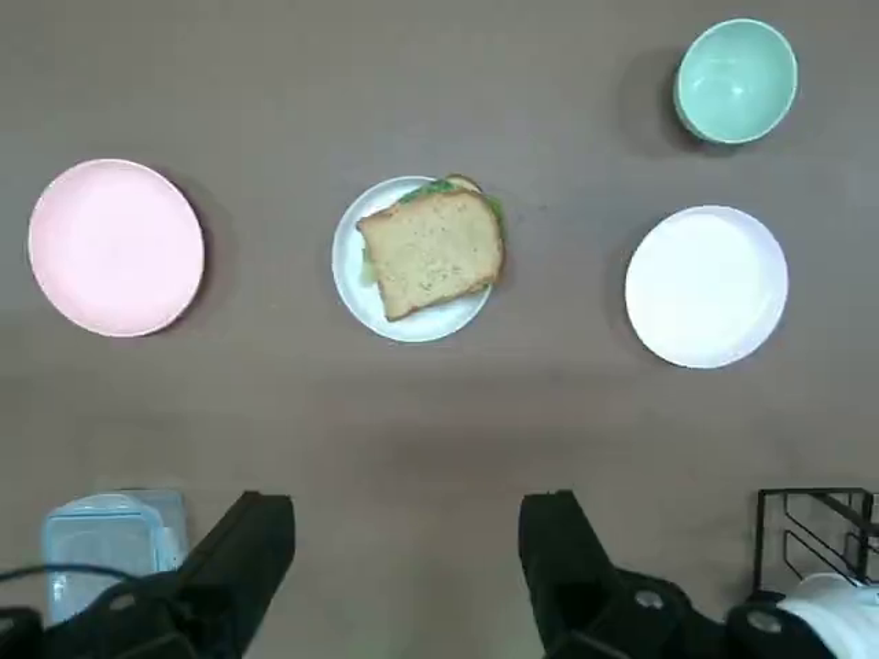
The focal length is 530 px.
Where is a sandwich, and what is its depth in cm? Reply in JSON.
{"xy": [429, 253], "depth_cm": 54.1}
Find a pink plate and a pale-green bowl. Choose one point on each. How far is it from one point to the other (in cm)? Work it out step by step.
Pink plate: pixel (116, 247), depth: about 61.5 cm
Pale-green bowl: pixel (736, 80), depth: about 57.2 cm
Difference across the image: about 72.3 cm
Depth difference = 61.5 - 57.2 = 4.3 cm
Distance = sqrt(difference across the image^2 + depth difference^2) = sqrt(72.3^2 + 4.3^2) = 72.4 cm
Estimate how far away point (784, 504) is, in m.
0.648
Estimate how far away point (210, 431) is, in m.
0.648
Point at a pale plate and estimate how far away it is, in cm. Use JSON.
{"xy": [708, 286], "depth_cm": 61.2}
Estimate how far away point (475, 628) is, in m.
0.675
